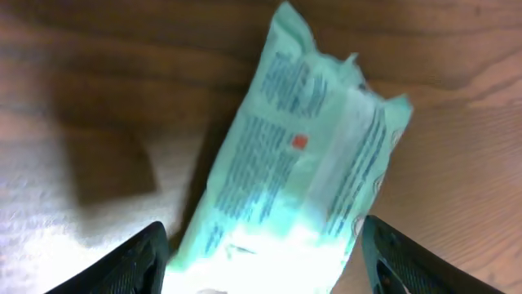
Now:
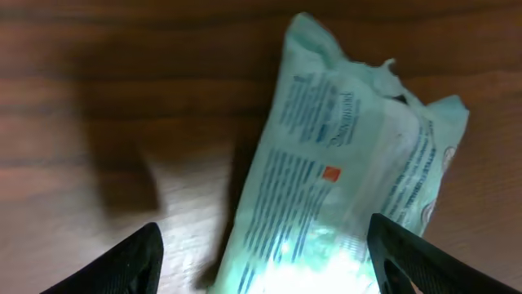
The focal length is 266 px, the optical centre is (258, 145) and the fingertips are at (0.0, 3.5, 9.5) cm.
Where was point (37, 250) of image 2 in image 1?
out of view
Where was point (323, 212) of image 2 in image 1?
[291, 177]
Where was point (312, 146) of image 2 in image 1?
[286, 115]
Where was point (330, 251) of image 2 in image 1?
[294, 217]
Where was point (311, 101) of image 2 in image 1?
[289, 75]
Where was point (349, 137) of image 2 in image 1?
[317, 111]
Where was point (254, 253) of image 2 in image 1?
[225, 213]
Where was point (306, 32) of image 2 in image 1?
[288, 19]
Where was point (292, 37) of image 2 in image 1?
[276, 21]
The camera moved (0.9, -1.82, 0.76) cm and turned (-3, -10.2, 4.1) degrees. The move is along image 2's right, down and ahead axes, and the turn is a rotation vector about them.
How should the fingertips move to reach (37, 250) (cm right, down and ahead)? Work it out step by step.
Same point in image 1: out of view, so can't triangulate
Depth: about 10.1 cm
Right of the camera = (x - centre x) * depth / focal length = (37 - 258) * 10.1 / 266 = -8.4 cm
Down from the camera = (y - centre y) * depth / focal length = (250 - 145) * 10.1 / 266 = 4.0 cm
From the fingertips = (right, down, depth) - fingertips = (-8.4, 4.0, 10.1) - (0.0, 3.5, 9.5) = (-8.4, 0.5, 0.6) cm
Between the fingers? no
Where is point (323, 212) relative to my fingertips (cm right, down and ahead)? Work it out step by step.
Same point in image 1: (291, 177)
Lens distortion: small
With the camera's turn undone = (291, 177) rotated by (3, 10.2, -4.1) degrees = (342, 160)
Shift in y = 160 - 212 = -52 px
Pixels from centre = 160 - 145 = 15 px
Depth = (focal length * move down - pixels from centre * move ahead) / shift = (266 * (-1.82) - 15 * 0.76) / (-52) = (-484.12 - 11.4) / (-52) = -495.52 / (-52) = 9.5 cm
Right of the camera = (x - centre x) * depth / focal length = (323 - 258) * 9.5 / 266 = 2.3 cm
Down from the camera = (y - centre y) * depth / focal length = (212 - 145) * 9.5 / 266 = 2.4 cm
From the fingertips = (right, down, depth) - fingertips = (2.3, 2.4, 9.5) - (0.0, 3.5, 9.5) = (2.3, -1.1, 0.0) cm
Between the fingers? maybe
